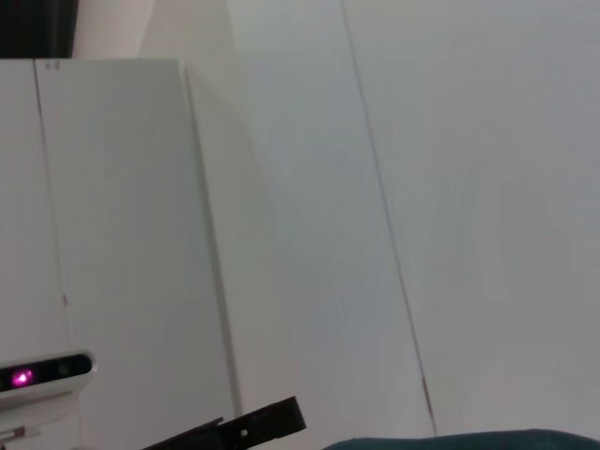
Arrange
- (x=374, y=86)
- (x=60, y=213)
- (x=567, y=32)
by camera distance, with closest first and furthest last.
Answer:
1. (x=567, y=32)
2. (x=374, y=86)
3. (x=60, y=213)

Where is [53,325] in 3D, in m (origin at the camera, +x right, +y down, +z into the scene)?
(-0.478, 0.188, 1.085)

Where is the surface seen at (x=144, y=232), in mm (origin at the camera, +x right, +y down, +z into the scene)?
(-332, 11, 1170)

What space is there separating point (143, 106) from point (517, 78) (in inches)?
34.97

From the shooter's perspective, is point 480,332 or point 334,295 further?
point 334,295

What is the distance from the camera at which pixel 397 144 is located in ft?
2.209

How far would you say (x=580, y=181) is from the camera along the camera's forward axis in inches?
18.80

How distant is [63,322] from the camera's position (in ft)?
3.580

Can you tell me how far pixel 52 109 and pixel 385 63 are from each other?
770 mm

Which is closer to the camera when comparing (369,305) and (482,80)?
(482,80)

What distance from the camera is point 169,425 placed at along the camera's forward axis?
3.701 ft

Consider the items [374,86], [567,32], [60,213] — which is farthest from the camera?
[60,213]

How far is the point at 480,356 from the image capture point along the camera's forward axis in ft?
1.972

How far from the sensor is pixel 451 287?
625 millimetres

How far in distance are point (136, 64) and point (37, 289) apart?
50.9 centimetres

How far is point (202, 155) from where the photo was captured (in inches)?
48.61

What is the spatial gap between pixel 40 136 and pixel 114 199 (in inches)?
7.30

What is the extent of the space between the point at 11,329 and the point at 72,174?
0.314 meters

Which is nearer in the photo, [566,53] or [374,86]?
[566,53]

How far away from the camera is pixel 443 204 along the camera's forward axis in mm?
619

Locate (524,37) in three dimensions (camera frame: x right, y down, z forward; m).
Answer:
(0.192, -0.167, 0.505)

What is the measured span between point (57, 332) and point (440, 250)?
788 mm

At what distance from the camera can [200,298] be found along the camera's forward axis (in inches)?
46.74
